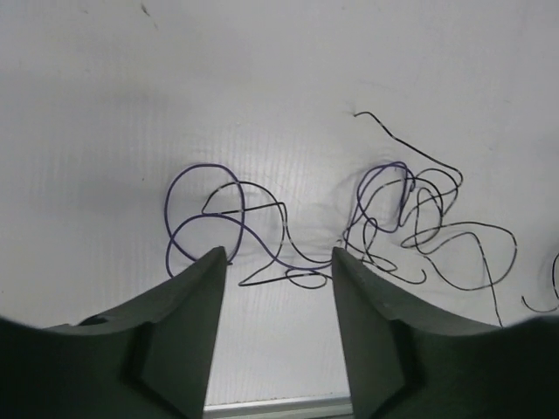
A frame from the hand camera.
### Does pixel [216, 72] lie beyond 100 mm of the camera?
yes

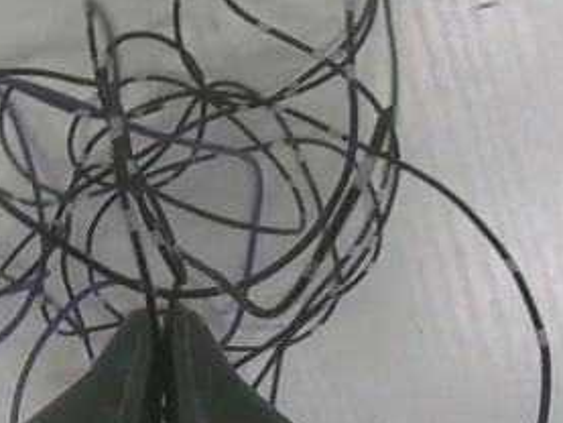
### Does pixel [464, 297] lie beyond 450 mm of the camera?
no

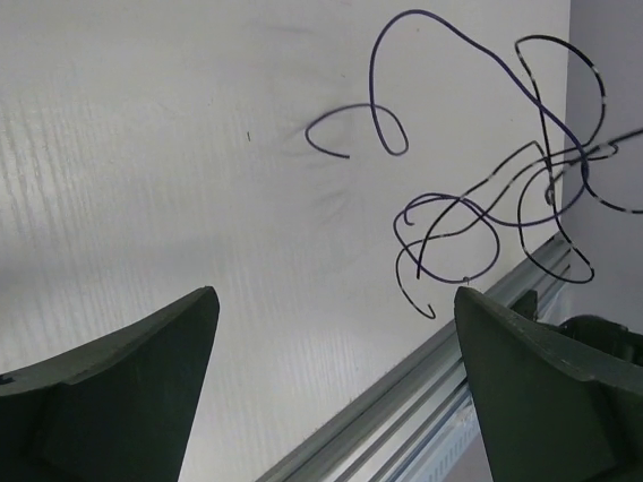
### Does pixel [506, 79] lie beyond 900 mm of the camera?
no

